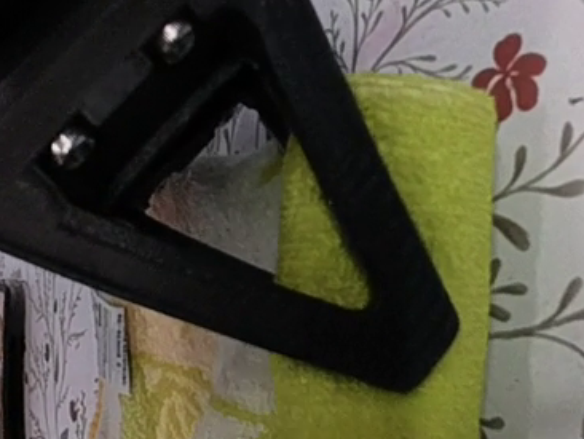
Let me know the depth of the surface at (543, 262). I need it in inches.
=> 3.7 in from the camera.
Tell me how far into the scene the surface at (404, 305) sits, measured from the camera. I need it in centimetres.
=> Approximately 8.3 cm.
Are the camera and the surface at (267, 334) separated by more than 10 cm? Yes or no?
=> No.
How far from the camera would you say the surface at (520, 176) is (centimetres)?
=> Estimated at 10.1 cm.
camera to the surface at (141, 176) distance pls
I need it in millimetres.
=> It's about 95 mm away.
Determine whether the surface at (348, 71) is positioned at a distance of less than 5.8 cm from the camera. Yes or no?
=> No.
